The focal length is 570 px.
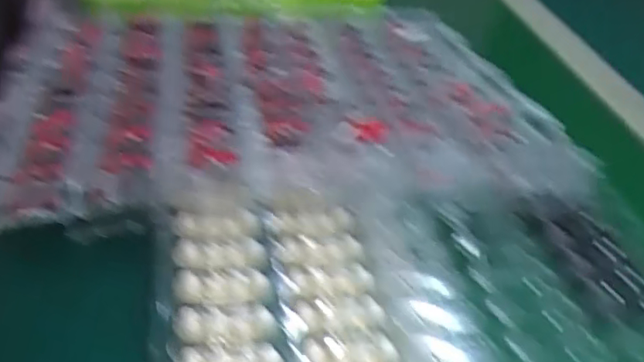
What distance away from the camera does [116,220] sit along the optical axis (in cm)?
40.3

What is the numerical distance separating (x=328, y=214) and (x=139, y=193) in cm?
15.1

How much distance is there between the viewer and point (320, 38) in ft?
2.33

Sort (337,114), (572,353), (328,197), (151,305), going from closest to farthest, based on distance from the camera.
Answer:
(151,305)
(572,353)
(328,197)
(337,114)

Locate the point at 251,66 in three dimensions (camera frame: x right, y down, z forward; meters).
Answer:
(-0.076, -0.122, 0.610)

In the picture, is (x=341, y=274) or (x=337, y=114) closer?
(x=341, y=274)

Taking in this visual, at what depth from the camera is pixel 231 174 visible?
0.43 m

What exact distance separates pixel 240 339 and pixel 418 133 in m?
0.24

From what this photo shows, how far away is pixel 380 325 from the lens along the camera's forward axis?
0.39 metres

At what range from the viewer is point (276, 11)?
70.5 centimetres

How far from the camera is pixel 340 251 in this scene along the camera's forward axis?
0.45m

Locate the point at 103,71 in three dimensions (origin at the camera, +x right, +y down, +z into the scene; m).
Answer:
(-0.217, -0.109, 0.558)

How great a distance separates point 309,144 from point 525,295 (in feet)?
0.67

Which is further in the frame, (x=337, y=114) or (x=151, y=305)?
(x=337, y=114)

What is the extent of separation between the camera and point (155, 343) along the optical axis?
37.0 centimetres

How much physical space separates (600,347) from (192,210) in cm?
30.5

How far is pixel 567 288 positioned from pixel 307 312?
202 mm

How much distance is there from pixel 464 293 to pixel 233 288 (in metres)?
0.18

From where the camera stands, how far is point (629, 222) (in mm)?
506

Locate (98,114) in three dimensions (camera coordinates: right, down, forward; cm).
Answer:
(-19.8, -6.0, 49.5)

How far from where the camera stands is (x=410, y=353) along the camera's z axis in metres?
0.38

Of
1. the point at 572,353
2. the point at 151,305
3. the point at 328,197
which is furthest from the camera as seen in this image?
the point at 328,197

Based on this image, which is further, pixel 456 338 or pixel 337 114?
pixel 337 114
